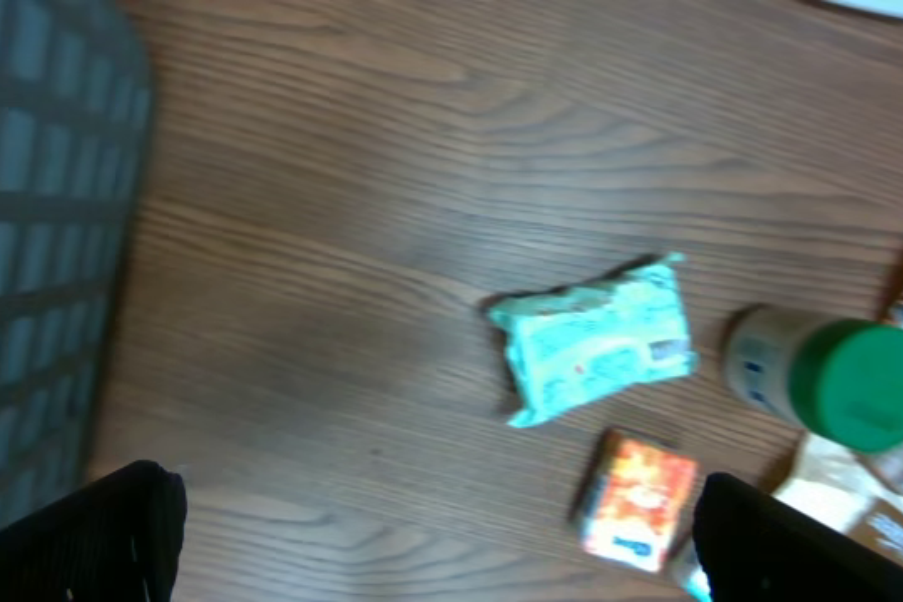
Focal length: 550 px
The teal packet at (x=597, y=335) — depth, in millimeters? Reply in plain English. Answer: The teal packet at (x=597, y=335) sits about 317mm away.
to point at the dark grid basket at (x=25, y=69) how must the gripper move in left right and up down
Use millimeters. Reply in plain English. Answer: 131mm left and 64mm up, then it's aligned.
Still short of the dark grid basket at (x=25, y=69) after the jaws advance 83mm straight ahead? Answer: yes
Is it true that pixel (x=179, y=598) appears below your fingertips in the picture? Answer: Yes.
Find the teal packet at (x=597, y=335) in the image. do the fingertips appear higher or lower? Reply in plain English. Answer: In the image, the fingertips appear lower than the teal packet at (x=597, y=335).
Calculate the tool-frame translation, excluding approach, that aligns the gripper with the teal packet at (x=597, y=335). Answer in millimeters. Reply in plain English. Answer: The gripper should go 93mm right and 84mm down.
